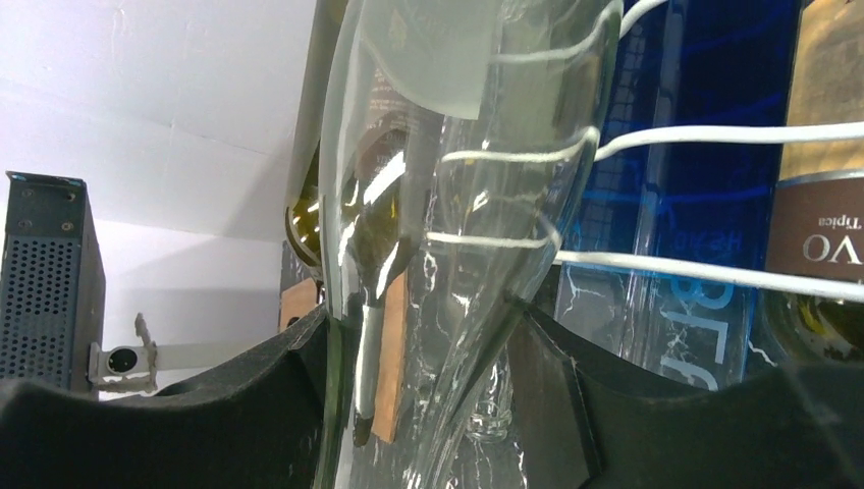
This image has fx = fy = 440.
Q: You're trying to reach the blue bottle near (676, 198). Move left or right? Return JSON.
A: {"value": "right"}
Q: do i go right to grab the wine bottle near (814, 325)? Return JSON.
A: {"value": true}
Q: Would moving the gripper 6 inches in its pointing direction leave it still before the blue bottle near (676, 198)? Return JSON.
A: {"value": false}
